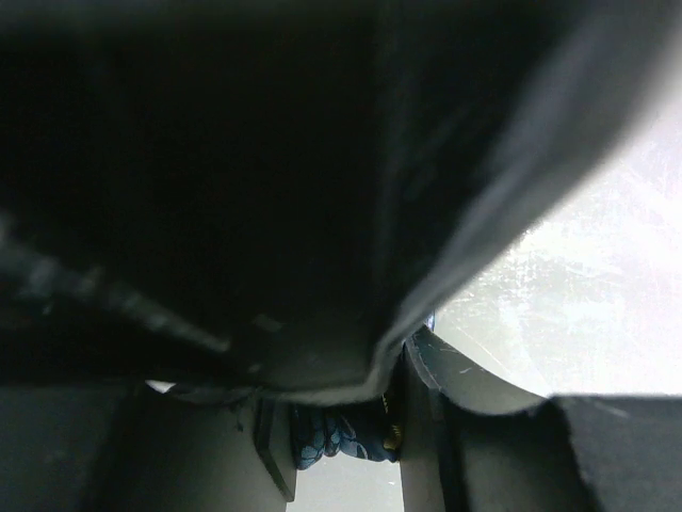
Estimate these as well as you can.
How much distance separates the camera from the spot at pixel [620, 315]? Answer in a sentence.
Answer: I'd estimate 0.15 m.
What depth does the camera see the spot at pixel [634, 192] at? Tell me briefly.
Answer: Roughly 0.14 m from the viewpoint.
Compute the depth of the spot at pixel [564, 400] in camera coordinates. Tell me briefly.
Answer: Looks like 0.03 m.
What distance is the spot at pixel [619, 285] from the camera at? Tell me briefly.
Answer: Maybe 0.15 m.
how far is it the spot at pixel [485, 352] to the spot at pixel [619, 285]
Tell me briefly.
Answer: Best guess: 0.05 m.
